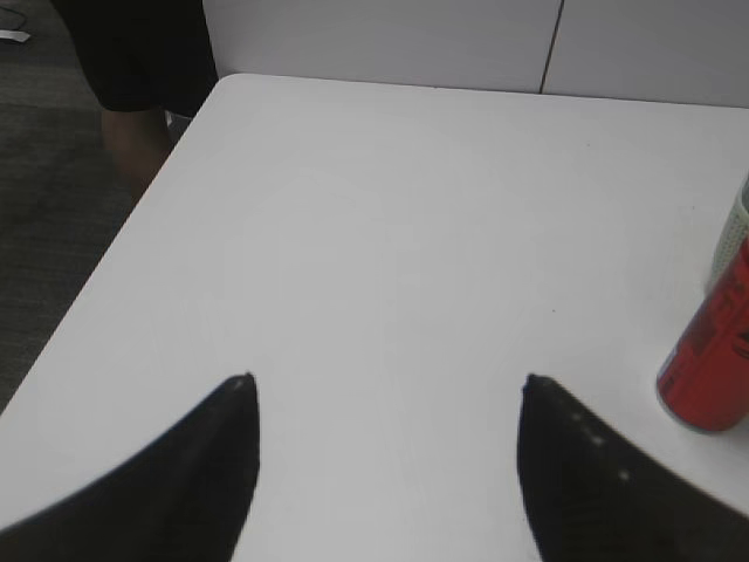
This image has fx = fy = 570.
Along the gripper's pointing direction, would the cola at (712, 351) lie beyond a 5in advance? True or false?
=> True
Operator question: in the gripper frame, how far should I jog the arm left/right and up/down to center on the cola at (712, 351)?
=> Right: 19.0cm, down: 9.2cm
